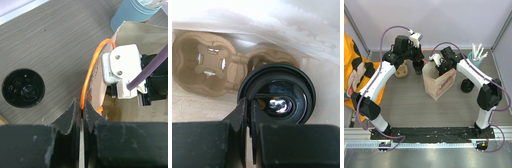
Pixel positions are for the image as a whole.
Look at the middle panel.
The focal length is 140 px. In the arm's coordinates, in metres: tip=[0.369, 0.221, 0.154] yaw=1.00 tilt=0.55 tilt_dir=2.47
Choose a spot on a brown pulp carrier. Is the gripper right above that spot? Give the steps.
Brown pulp carrier: pixel (206, 67)
Where the gripper would land: (247, 71)
Gap right in the image ≈ -0.081 m
Gap up in the image ≈ 0.009 m
Image right, in the arm's axes = (cos(yaw), sin(yaw)) = (cos(1.00), sin(1.00)) = (0.540, 0.841)
Image up, in the arm's axes = (-sin(yaw), cos(yaw)) = (-0.841, 0.540)
Move = gap right × image right + gap up × image up = -0.081 × (0.540, 0.841) + 0.009 × (-0.841, 0.540) = (-0.051, -0.063) m
Goal = tip + move = (0.369, 0.221) + (-0.051, -0.063) = (0.318, 0.158) m
Distance to move = √((-0.051)² + (-0.063)²) = 0.081 m
Lined up (within 0.02 m)? 0.081 ≥ 0.02, so no
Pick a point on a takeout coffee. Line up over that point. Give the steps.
Takeout coffee: pixel (287, 83)
Where the gripper would land: (247, 71)
Gap right in the image ≈ 0.040 m
Gap up in the image ≈ 0.020 m, ignoring height (the point only appears below the landing spot because of the viewpoint)
Image right, in the arm's axes = (cos(yaw), sin(yaw)) = (cos(1.00), sin(1.00)) = (0.540, 0.841)
Image up, in the arm's axes = (-sin(yaw), cos(yaw)) = (-0.841, 0.540)
Move = gap right × image right + gap up × image up = 0.040 × (0.540, 0.841) + 0.020 × (-0.841, 0.540) = (0.005, 0.044) m
Goal = tip + move = (0.369, 0.221) + (0.005, 0.044) = (0.374, 0.265) m
Distance to move = √(0.005² + 0.044²) = 0.044 m
Lined up already (within 0.02 m)? 0.044 ≥ 0.02, so no
